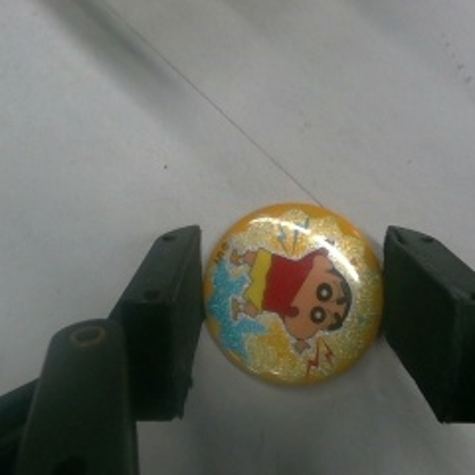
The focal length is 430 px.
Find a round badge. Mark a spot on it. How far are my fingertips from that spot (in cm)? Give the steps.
Where the fingertips would meet: pixel (288, 262), depth ≈ 11.2 cm
Round badge: pixel (291, 284), depth ≈ 8.9 cm
Forward = object depth − fingertip depth = 8.9 − 11.2 = -2.3 cm
Right of the fingertips ≈ -0.1 cm
Down from the fingertips ≈ 0.3 cm
Distance = √(forward² + right² + down²) = √((-2.3)² + (-0.1)² + 0.3²) = 2.3 cm
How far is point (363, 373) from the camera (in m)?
0.105
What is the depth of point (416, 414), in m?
0.106
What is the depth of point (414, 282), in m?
0.080
